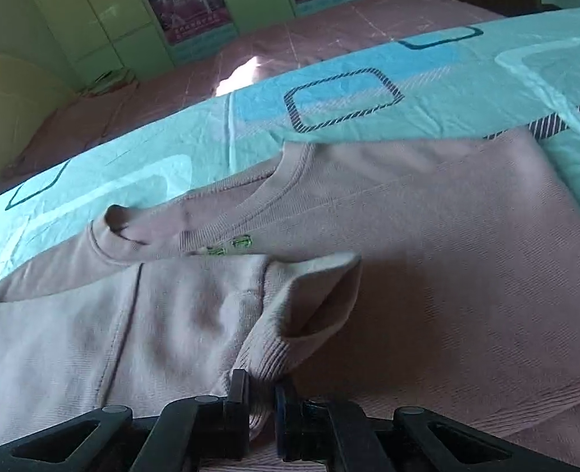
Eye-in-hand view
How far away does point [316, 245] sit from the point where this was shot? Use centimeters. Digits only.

25.3

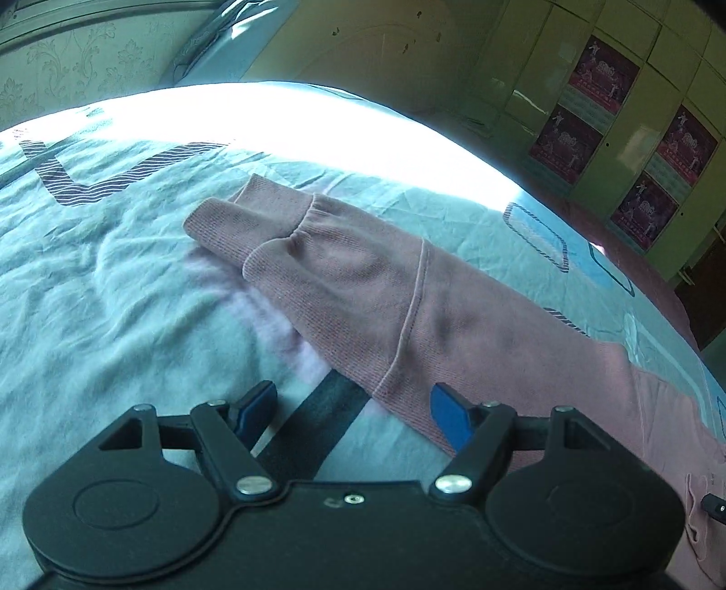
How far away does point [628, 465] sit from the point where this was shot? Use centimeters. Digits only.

5.3

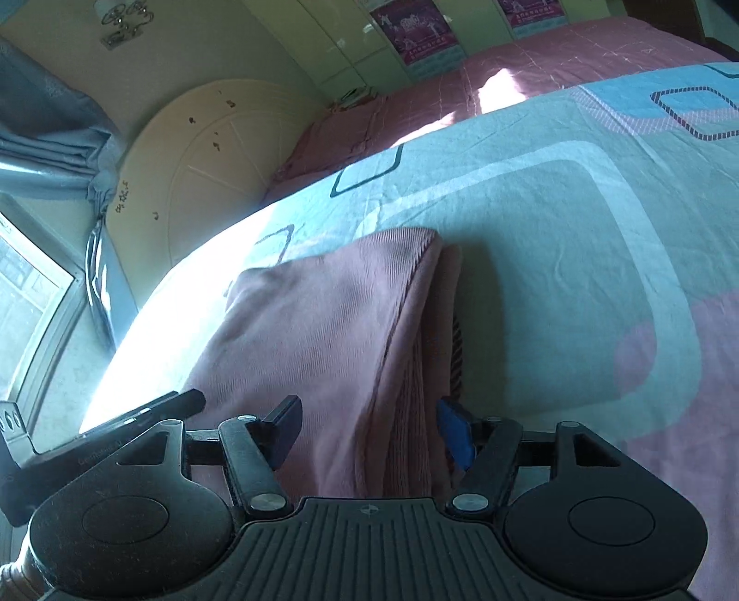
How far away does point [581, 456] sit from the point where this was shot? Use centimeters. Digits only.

7.3

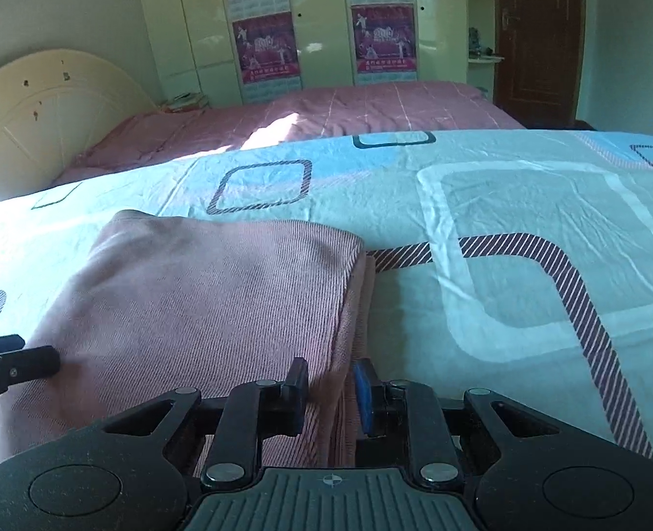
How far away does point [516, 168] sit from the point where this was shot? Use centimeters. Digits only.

36.5

